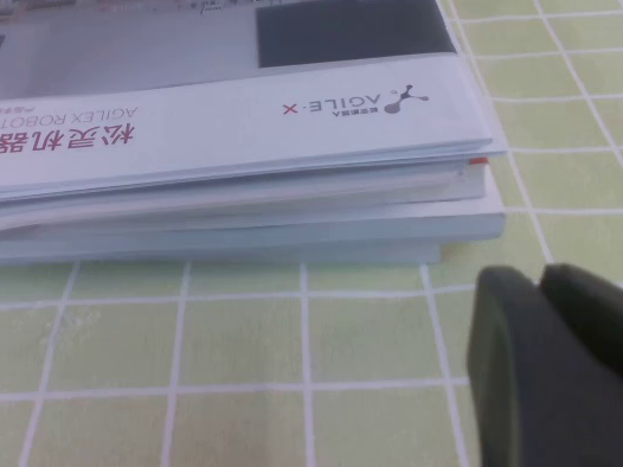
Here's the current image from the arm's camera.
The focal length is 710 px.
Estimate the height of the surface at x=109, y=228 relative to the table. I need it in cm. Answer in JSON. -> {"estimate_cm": 3.0}
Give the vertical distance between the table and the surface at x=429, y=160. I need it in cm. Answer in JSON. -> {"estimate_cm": 5.7}
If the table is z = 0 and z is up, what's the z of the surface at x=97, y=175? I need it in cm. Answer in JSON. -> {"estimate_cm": 6.1}
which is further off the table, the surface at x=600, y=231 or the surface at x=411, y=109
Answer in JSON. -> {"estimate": "surface at x=411, y=109"}
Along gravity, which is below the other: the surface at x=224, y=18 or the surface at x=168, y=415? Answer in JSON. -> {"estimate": "surface at x=168, y=415"}
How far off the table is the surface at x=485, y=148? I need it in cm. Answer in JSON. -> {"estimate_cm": 6.0}
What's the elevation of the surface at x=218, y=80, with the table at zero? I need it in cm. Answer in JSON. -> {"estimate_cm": 6.2}
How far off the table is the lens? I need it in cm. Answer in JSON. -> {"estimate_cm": 22.1}
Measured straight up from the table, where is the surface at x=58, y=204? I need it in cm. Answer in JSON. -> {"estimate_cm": 5.3}
